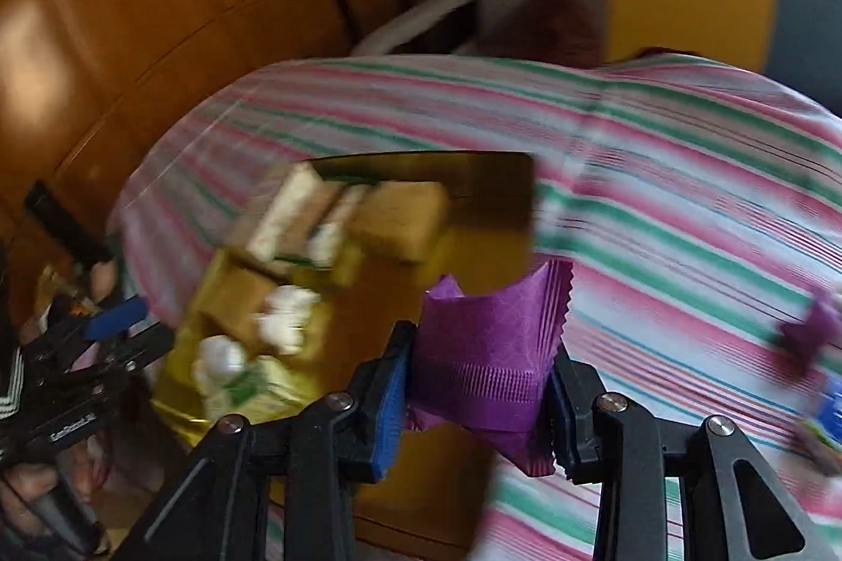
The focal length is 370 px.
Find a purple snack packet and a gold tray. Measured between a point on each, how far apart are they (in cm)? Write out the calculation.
Purple snack packet: at (492, 356), depth ≈ 8.6 cm
Gold tray: at (495, 190), depth ≈ 30.4 cm
Offset across the image ≈ 6.6 cm
Depth offset = 30.4 - 8.6 = 21.8 cm
Total distance = √(offset across the image² + depth offset²) = √(6.6² + 21.8²) = 22.8 cm
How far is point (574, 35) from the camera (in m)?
0.690
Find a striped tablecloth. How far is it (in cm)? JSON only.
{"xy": [688, 175], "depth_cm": 30.2}
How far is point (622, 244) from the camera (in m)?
0.271
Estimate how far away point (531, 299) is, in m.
0.092
